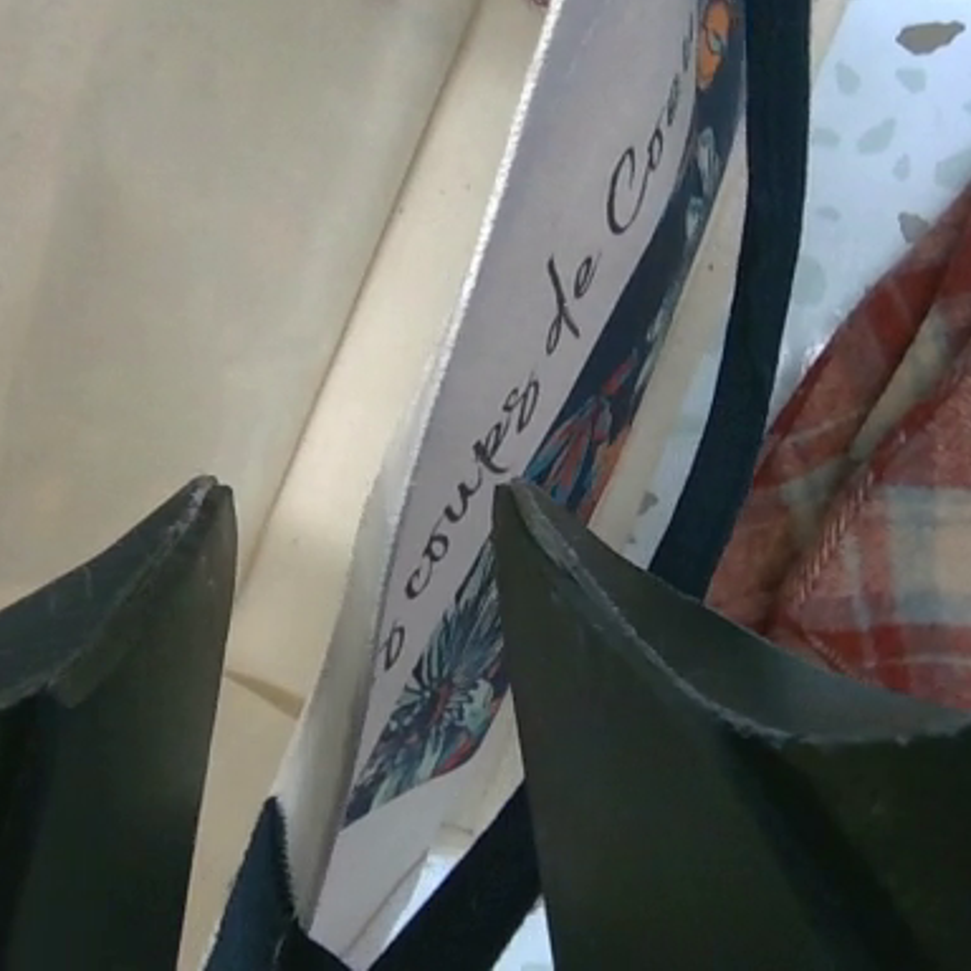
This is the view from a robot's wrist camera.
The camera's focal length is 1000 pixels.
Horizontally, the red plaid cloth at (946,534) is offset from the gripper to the right.
